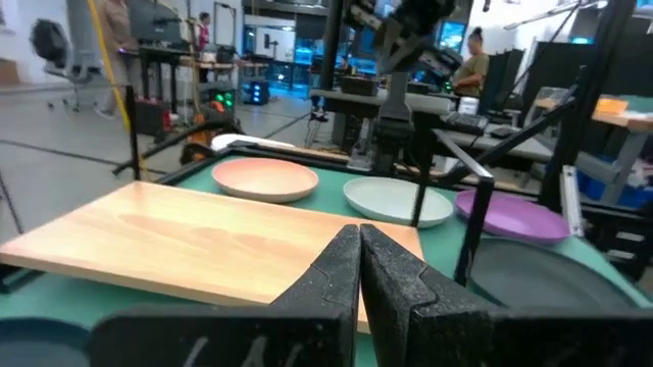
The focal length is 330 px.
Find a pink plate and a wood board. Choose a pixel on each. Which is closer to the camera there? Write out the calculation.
Pink plate: at (266, 179), depth ~ 61.5 cm
Wood board: at (200, 246), depth ~ 33.5 cm
Depths: 33.5 < 61.5
Closer to the camera: wood board
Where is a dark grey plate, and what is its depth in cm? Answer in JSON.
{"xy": [524, 276], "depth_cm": 42.0}
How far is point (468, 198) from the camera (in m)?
0.632
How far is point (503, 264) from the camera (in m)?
0.440
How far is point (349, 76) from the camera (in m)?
1.086
